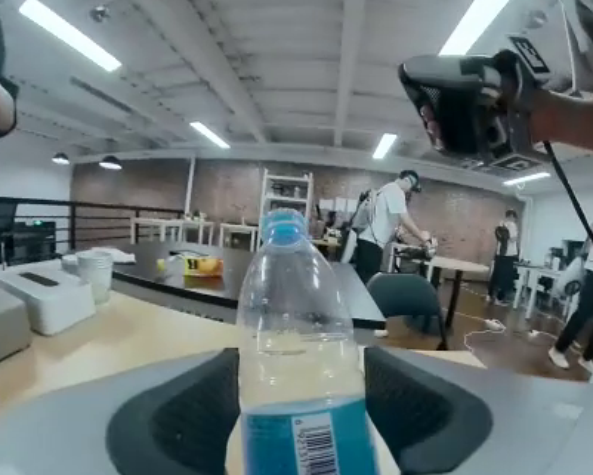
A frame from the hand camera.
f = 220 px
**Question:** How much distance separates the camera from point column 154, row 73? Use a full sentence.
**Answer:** From where the picture was taken, point column 154, row 73 is about 263.1 cm away.

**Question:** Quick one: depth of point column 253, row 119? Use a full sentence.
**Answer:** Point column 253, row 119 has a depth from the camera of 379.0 cm.

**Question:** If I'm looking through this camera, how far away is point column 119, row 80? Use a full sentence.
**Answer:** In camera coordinates, point column 119, row 80 has a depth of 258.5 cm.

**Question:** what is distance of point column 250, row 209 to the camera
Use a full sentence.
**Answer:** Seen from the camera, point column 250, row 209 lies at a depth of 516.8 cm.

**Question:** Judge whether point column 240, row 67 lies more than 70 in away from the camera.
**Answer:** yes

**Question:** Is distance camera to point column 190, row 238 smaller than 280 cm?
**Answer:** no

